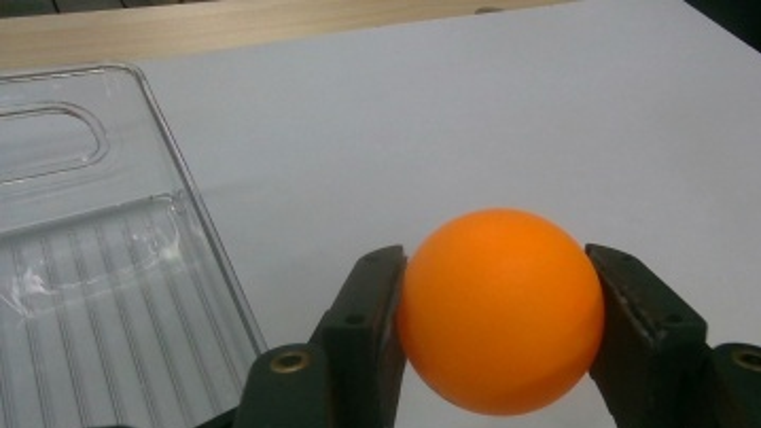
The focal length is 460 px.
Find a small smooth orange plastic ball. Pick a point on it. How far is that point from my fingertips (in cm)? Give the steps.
Where the fingertips would meet: at (488, 285), depth ≈ 11.4 cm
Small smooth orange plastic ball: at (501, 312), depth ≈ 7.0 cm
Ahead = object depth - fingertip depth = 7.0 - 11.4 = -4.4 cm
Right of the fingertips ≈ -0.2 cm
Down from the fingertips ≈ 0.1 cm
Straight-line distance = √(ahead² + right² + down²) = √((-4.4)² + (-0.2)² + 0.1²) = 4.4 cm
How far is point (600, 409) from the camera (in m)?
0.216
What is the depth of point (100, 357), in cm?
18.4
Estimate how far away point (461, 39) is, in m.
0.384
